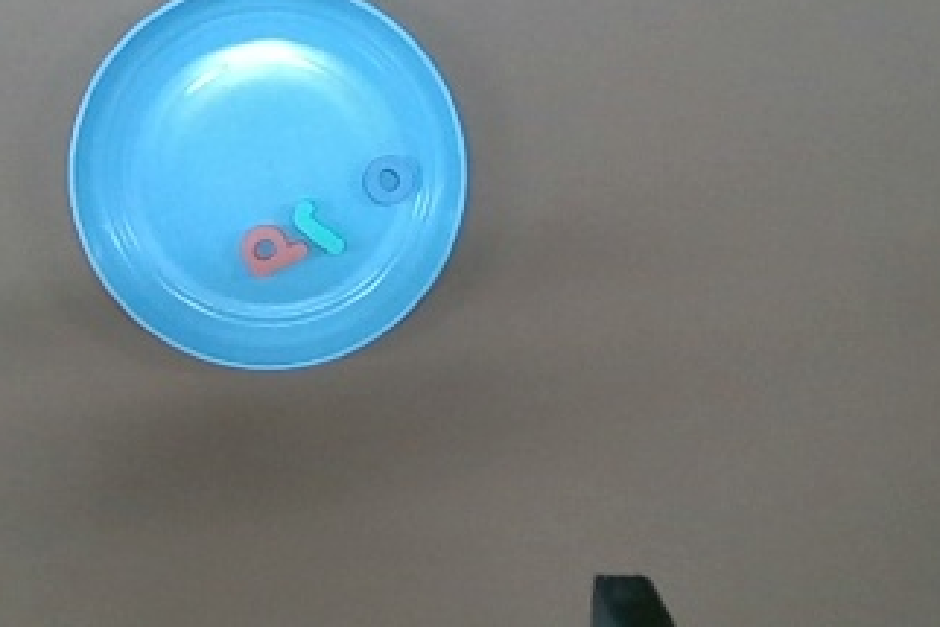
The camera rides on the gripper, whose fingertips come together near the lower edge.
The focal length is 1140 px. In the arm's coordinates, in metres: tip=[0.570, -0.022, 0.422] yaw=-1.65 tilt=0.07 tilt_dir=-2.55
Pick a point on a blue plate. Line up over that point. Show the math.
Blue plate: pixel (270, 147)
Going straight down, the gripper lands at: (276, 174)
Offset right in the picture ≈ -0.003 m
Offset up in the picture ≈ 0.015 m
Picture right, in the arm's axes = (cos(yaw), sin(yaw)) = (cos(-1.65), sin(-1.65)) = (-0.079, -0.997)
Picture up, in the arm's axes = (-sin(yaw), cos(yaw)) = (0.997, -0.079)
Move = offset right × picture right + offset up × picture up = -0.003 × (-0.079, -0.997) + 0.015 × (0.997, -0.079) = (0.015, 0.002) m
Goal = tip + move = (0.570, -0.022) + (0.015, 0.002) = (0.585, -0.020) m
Length of the move = √(0.015² + 0.002²) = 0.015 m
Lined up before the move (within 0.02 m)? 0.015 < 0.02, so yes
